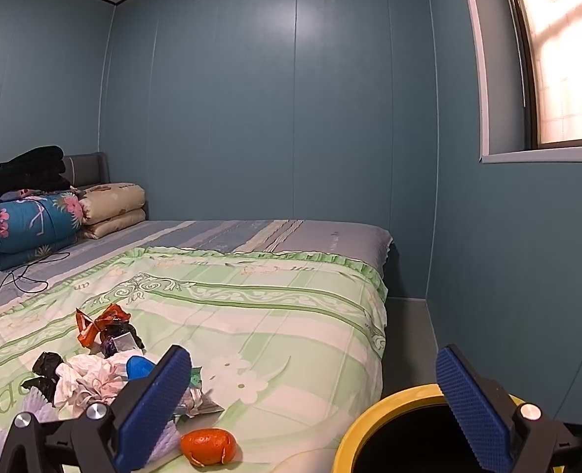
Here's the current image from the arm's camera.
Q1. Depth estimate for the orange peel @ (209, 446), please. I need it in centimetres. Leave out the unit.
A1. 24.8

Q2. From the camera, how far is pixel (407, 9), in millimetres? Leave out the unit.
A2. 1405

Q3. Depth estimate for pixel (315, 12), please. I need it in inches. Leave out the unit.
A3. 62.1

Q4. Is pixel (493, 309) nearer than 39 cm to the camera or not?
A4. no

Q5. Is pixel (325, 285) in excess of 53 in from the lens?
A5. no

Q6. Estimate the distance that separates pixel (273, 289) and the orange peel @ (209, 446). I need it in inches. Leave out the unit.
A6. 18.7

